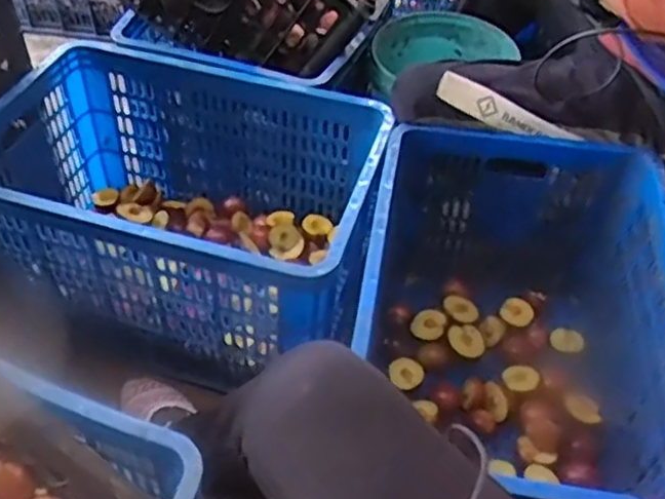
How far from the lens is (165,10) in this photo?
1147mm

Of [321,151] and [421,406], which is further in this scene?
[321,151]

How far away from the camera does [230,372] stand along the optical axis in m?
1.005

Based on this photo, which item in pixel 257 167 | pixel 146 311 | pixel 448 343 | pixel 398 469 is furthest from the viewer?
pixel 257 167

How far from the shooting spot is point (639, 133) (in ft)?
3.425

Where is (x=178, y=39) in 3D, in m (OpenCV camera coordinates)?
(-0.261, -0.353, 1.174)

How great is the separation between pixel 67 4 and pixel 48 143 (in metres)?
0.669

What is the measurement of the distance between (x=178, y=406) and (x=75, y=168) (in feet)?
1.595

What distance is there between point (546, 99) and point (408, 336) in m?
0.411

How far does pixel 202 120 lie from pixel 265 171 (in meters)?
0.133

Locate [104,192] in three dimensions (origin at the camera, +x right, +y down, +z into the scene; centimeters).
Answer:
(-41.5, -10.3, 125.2)

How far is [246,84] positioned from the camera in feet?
3.524

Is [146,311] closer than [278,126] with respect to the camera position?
Yes

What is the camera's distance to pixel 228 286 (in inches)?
33.69

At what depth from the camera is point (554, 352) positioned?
1079mm

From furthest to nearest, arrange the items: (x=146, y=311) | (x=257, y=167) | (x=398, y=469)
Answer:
1. (x=257, y=167)
2. (x=146, y=311)
3. (x=398, y=469)

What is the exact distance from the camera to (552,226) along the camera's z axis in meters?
1.082

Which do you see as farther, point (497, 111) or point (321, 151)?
point (321, 151)

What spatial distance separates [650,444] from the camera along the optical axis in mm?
813

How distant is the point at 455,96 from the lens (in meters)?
0.978

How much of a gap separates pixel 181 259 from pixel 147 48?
1.506 feet

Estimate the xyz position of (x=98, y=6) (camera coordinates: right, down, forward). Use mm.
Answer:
(-527, -544, 1561)

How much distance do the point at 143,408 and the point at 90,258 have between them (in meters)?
0.218
